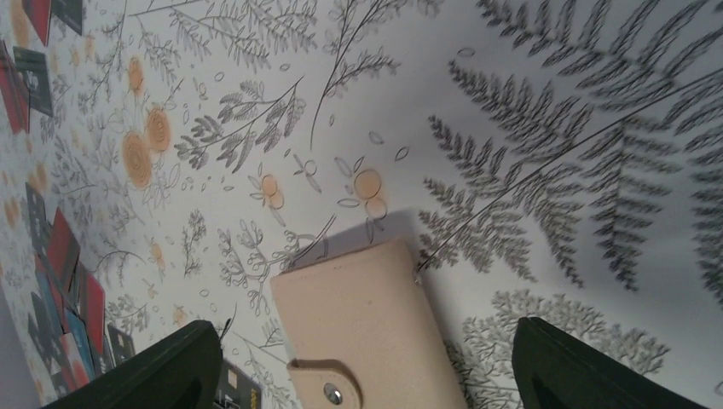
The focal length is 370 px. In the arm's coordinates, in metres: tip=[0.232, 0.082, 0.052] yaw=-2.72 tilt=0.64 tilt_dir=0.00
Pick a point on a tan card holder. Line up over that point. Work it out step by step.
Tan card holder: at (370, 364)
Going straight down, the gripper lands at: (443, 281)
Offset right in the image ≈ -0.021 m
Offset up in the image ≈ -0.033 m
Image right, in the arm's axes = (cos(yaw), sin(yaw)) = (cos(-2.72), sin(-2.72)) = (-0.912, -0.409)
Image up, in the arm's axes = (-sin(yaw), cos(yaw)) = (0.409, -0.912)
Move = offset right × image right + offset up × image up = -0.021 × (-0.912, -0.409) + (-0.033) × (0.409, -0.912) = (0.006, 0.039) m
Goal = tip + move = (0.232, 0.082) + (0.006, 0.039) = (0.238, 0.121) m
Distance to move = √(0.006² + 0.039²) = 0.039 m
Lined up before moving (within 0.02 m)? 0.039 ≥ 0.02, so no
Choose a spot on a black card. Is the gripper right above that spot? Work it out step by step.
Black card: at (31, 64)
Going straight down, the gripper lands at: (443, 281)
Offset right in the image ≈ -0.400 m
Offset up in the image ≈ 0.123 m
Image right, in the arm's axes = (cos(yaw), sin(yaw)) = (cos(-2.72), sin(-2.72)) = (-0.912, -0.409)
Image up, in the arm's axes = (-sin(yaw), cos(yaw)) = (0.409, -0.912)
Move = offset right × image right + offset up × image up = -0.400 × (-0.912, -0.409) + 0.123 × (0.409, -0.912) = (0.415, 0.051) m
Goal = tip + move = (0.232, 0.082) + (0.415, 0.051) = (0.647, 0.133) m
Distance to move = √(0.415² + 0.051²) = 0.418 m
Lined up (within 0.02 m)? 0.418 ≥ 0.02, so no
